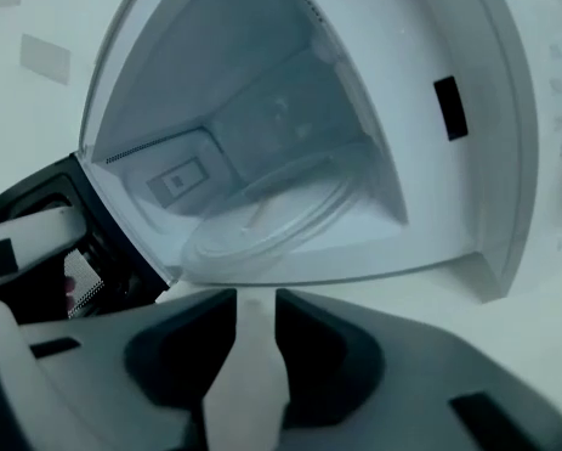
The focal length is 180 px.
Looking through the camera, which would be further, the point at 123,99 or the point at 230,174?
the point at 230,174

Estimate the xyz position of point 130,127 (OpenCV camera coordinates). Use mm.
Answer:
(-184, -118, 159)

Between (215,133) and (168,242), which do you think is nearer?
(168,242)

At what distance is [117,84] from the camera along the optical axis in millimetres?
86

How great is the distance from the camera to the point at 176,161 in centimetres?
30.3

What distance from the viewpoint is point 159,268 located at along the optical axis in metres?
0.228

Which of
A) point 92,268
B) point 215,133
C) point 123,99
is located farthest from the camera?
point 215,133

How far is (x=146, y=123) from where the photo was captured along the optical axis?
0.180 metres

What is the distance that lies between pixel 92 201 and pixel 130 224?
62mm

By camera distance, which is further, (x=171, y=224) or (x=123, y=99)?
(x=171, y=224)

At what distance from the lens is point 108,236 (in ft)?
0.601

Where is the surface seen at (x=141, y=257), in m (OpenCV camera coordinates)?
(-0.194, 0.051, 0.216)

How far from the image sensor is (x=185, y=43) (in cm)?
9.5

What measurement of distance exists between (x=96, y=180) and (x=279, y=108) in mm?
326

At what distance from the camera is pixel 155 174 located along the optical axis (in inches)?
10.07

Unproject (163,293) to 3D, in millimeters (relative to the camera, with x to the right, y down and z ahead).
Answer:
(-169, 106, 233)

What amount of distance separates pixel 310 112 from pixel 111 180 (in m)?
0.339

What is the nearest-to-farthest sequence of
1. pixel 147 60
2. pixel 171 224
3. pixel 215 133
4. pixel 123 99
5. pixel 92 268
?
pixel 147 60 < pixel 123 99 < pixel 92 268 < pixel 171 224 < pixel 215 133

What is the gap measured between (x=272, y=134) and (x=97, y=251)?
14.20 inches

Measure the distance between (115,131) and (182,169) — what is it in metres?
0.172

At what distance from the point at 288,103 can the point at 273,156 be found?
112 mm

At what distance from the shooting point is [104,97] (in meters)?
0.092

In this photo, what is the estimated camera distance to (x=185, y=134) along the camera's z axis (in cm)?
31.6
